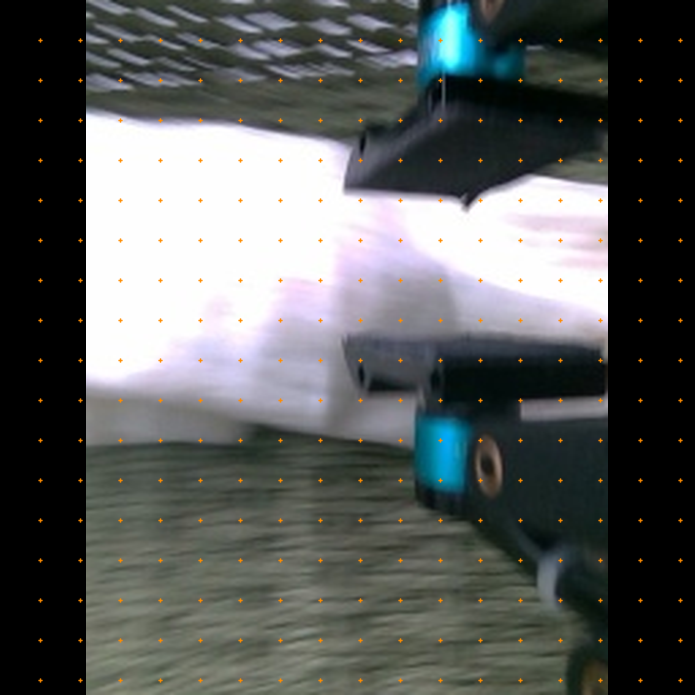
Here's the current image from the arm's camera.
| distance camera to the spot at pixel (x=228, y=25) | 16.8 cm |
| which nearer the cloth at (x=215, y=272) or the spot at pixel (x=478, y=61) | the spot at pixel (x=478, y=61) |
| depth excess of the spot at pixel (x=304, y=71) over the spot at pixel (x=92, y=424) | 3.9 cm |
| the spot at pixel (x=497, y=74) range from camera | 7.5 cm |
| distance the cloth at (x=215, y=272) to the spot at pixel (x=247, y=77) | 9.2 cm |
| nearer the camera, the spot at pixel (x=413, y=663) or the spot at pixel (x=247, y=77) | the spot at pixel (x=413, y=663) |
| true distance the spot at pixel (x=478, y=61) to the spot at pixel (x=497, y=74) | 0.3 cm |
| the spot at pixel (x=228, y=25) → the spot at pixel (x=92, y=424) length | 11.7 cm |
